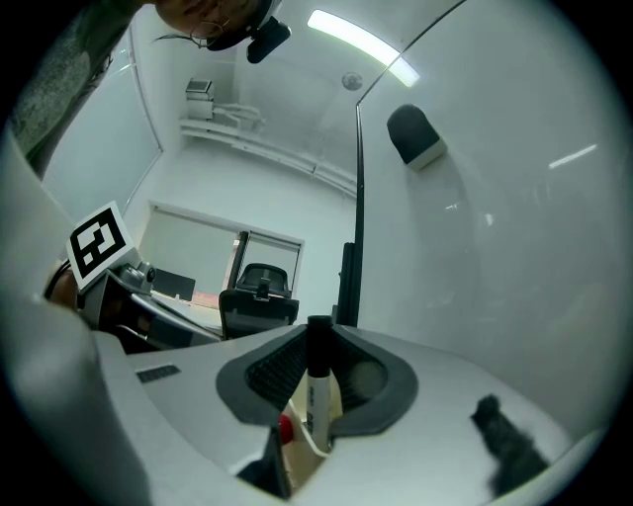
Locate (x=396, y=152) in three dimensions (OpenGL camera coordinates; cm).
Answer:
(12.4, 16.3, -19.9)

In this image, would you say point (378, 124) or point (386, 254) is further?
point (378, 124)

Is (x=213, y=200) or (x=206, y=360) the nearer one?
(x=206, y=360)

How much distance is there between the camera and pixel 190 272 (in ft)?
4.747

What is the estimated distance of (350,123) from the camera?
1.769 meters

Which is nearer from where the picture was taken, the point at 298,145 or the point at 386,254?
the point at 386,254

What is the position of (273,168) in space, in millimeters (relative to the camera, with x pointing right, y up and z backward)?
(-690, 1279, -2018)

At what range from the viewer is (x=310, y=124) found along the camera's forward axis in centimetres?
183.0

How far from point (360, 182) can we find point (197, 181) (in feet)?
7.429

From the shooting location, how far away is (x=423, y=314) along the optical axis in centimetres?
11.9

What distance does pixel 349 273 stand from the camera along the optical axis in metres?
0.237

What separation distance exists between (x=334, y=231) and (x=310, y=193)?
0.708 metres

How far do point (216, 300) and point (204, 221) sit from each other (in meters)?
1.007

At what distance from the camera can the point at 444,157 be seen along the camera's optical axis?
0.122 m

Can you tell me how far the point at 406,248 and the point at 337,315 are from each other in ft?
0.470

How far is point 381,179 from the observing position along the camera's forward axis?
0.732 feet

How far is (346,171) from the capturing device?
206.3 cm

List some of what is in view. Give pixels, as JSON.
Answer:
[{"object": "tray", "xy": [297, 455]}, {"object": "whiteboard marker", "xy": [317, 383]}]
